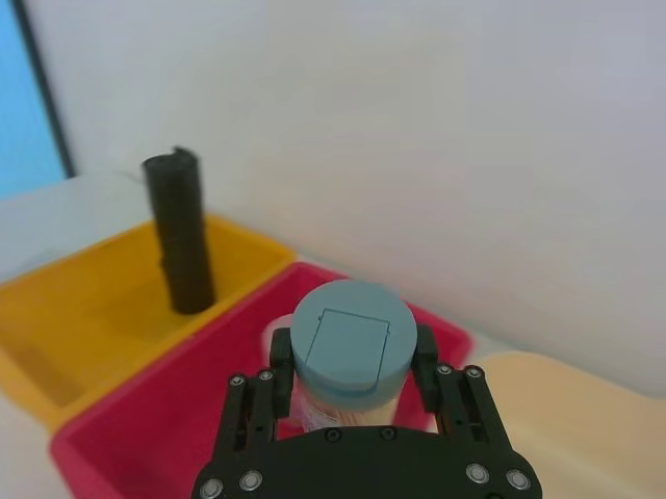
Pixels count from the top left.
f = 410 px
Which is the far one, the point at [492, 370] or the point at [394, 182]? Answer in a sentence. Out of the point at [492, 370] and the point at [394, 182], the one further from the camera is the point at [394, 182].
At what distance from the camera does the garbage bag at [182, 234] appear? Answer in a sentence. The garbage bag at [182, 234] is at a depth of 14.9 inches.
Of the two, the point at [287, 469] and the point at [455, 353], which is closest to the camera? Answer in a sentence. Comparing the point at [287, 469] with the point at [455, 353], the nearer to the camera is the point at [287, 469].
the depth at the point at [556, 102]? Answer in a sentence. The estimated depth of the point at [556, 102] from the camera is 12.6 inches.
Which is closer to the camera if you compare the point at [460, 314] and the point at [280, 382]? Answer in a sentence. In the comparison between the point at [460, 314] and the point at [280, 382], the closer to the camera is the point at [280, 382].
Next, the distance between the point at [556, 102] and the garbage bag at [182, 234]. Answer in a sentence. The direct distance between the point at [556, 102] and the garbage bag at [182, 234] works out to 13.2 inches.
